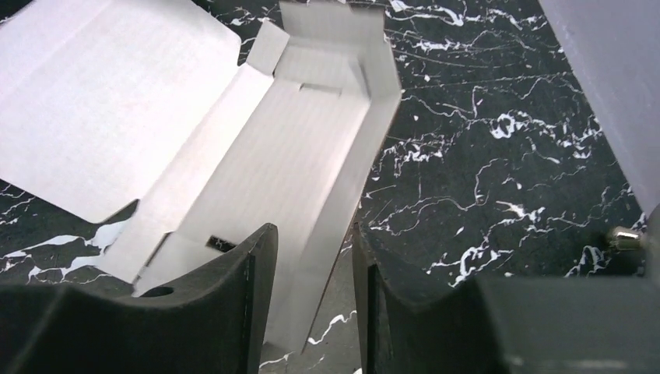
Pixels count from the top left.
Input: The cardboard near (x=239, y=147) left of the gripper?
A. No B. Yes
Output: B
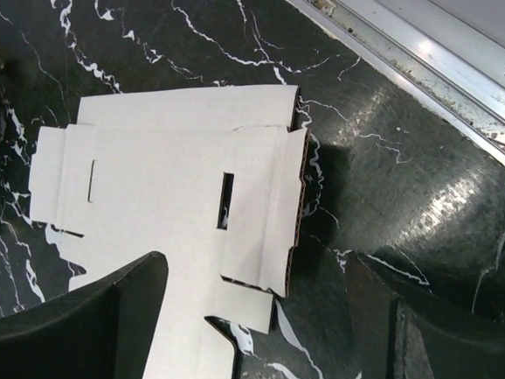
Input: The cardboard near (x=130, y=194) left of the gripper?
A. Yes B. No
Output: A
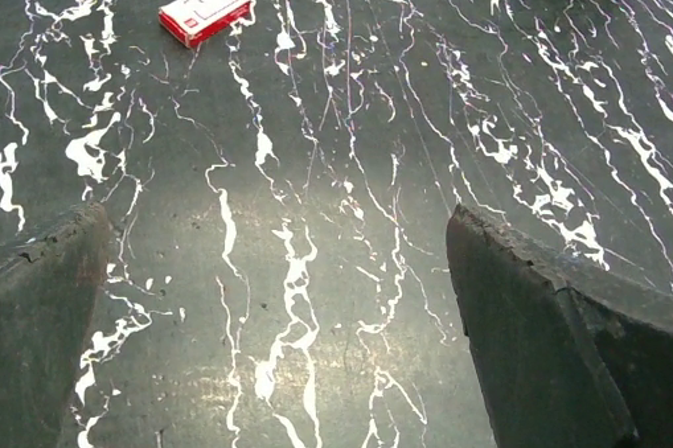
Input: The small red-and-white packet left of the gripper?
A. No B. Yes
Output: B
